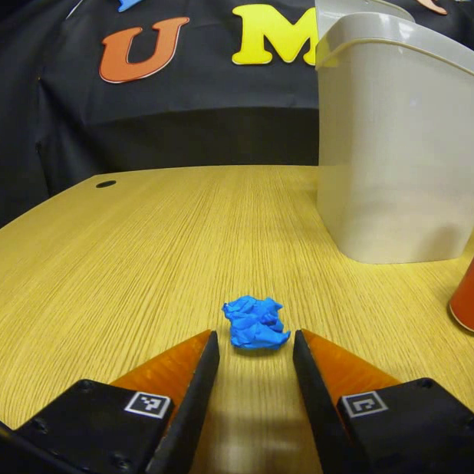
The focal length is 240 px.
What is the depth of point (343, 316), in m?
0.164
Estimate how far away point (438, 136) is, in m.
0.150
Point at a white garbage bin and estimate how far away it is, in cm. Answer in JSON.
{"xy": [405, 141], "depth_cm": 15.9}
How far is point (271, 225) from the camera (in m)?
0.295
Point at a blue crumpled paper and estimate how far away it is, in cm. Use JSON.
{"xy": [255, 323], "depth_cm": 13.4}
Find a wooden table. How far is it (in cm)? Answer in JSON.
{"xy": [116, 248], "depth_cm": 24.2}
